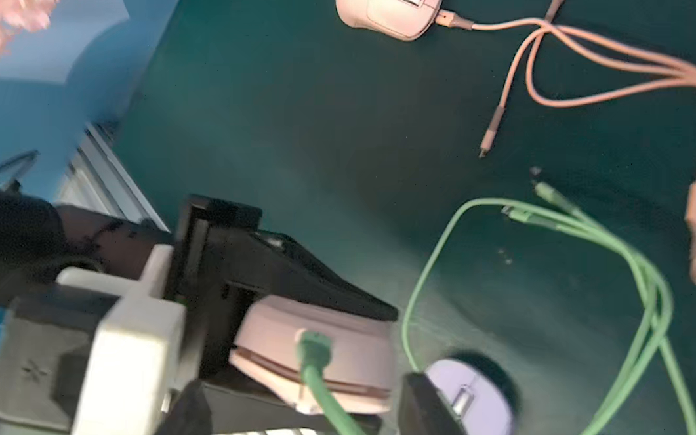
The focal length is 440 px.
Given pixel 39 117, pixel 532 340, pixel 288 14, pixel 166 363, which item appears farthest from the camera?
pixel 39 117

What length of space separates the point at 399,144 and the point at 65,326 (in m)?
0.303

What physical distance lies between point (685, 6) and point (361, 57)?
0.232m

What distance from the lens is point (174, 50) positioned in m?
0.551

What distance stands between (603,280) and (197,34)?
0.491 m

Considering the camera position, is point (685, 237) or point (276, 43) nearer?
point (685, 237)

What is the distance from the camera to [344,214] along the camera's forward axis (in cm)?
40.4

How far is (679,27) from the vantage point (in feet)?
0.976

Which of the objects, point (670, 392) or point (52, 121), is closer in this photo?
point (670, 392)

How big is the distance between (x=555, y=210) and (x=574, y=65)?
9.6 centimetres

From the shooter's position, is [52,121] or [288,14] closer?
[288,14]

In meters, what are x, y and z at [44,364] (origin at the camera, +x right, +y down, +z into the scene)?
(-0.086, 0.038, 0.120)

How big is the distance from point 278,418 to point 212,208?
8.7 centimetres

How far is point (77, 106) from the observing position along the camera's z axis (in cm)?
60.9

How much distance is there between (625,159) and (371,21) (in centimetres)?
21.3

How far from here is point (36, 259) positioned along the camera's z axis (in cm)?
18.5

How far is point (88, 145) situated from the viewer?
62.7cm

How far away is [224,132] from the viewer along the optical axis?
1.606 feet

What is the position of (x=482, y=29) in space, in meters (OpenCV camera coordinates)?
(0.106, -0.143, 0.357)

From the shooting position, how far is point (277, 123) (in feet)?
1.485

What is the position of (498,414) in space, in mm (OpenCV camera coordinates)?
(93, 114, 315)

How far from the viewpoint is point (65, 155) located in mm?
645

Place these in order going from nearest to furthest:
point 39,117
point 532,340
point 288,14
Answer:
point 532,340
point 288,14
point 39,117
